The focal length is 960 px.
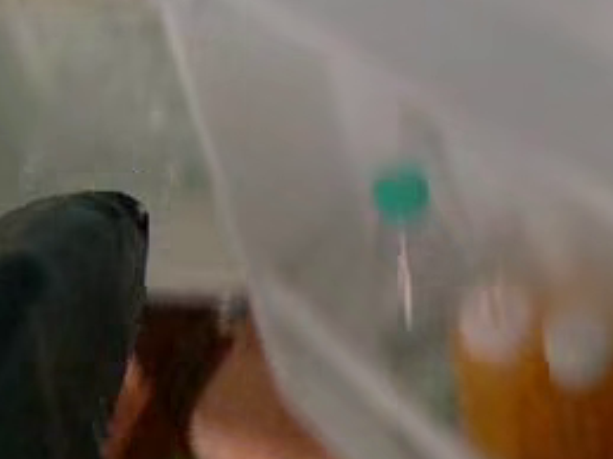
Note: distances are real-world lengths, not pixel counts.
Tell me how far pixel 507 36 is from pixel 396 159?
0.572 ft

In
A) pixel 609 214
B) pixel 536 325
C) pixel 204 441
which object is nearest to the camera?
pixel 609 214

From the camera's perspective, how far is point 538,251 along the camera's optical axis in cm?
47.8

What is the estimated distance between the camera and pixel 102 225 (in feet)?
0.303

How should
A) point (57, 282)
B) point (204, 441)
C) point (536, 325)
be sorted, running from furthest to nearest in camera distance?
point (204, 441) > point (536, 325) > point (57, 282)

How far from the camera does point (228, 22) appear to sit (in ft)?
1.647

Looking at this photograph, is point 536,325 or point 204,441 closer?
point 536,325

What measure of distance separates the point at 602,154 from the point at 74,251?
271 mm

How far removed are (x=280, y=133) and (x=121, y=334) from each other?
0.472 m

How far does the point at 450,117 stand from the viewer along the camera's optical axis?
0.358 metres

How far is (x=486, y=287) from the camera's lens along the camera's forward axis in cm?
52.5

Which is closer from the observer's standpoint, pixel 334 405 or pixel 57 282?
pixel 57 282

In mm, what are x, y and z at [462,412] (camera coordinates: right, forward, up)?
(89, 545, -104)

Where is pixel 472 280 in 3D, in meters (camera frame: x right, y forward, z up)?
(0.093, 0.533, -0.028)

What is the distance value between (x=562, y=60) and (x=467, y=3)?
2.33 inches

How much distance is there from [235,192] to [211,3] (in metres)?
0.130

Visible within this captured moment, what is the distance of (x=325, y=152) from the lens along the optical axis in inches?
22.80

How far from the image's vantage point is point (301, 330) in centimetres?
64.7

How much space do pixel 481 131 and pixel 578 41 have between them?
0.175ft

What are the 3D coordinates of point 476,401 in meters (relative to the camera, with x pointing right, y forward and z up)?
(0.092, 0.516, -0.093)

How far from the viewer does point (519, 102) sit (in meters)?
0.355

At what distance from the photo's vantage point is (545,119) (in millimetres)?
345
